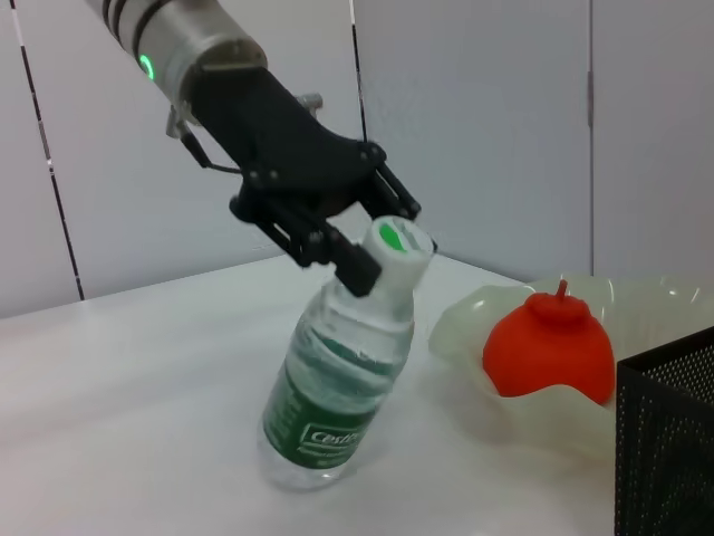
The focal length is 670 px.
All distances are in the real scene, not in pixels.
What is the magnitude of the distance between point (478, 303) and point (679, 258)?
170mm

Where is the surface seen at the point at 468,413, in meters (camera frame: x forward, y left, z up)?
(0.466, -0.071, -0.099)

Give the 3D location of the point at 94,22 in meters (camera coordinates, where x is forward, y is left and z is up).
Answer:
(0.775, 0.307, 0.280)

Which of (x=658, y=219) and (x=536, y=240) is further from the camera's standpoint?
(x=536, y=240)

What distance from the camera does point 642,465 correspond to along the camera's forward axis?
27.8cm

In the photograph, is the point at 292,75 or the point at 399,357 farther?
the point at 292,75

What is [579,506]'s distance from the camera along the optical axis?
1.188ft

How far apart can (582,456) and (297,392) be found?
0.589ft

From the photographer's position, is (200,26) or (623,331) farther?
(623,331)

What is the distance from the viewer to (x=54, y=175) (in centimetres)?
80.3

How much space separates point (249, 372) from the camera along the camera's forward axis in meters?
0.57

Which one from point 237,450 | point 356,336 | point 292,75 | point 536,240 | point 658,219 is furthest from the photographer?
point 292,75

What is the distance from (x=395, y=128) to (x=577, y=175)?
31.5 centimetres

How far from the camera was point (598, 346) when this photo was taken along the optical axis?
445 mm

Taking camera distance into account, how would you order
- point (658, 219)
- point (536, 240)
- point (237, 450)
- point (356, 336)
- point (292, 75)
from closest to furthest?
point (356, 336), point (237, 450), point (658, 219), point (536, 240), point (292, 75)

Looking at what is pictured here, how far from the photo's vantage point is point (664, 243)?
0.56m

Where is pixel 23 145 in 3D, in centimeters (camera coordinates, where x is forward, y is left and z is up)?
(78.2, 39.0, 14.2)

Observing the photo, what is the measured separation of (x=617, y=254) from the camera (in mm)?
602

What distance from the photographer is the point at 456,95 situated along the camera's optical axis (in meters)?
0.75

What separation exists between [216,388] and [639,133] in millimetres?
400

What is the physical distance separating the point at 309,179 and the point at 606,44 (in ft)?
1.18

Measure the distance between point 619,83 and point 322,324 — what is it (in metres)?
0.37

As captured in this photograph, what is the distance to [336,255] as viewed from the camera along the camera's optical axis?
0.32 metres
